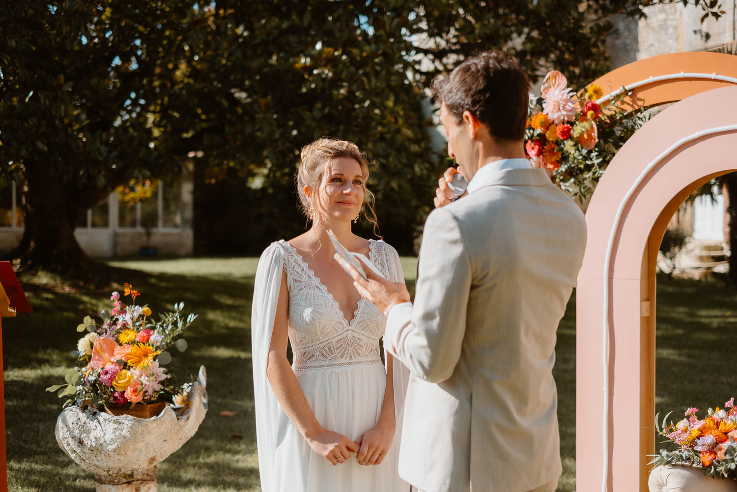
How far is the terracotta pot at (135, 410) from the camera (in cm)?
341.0
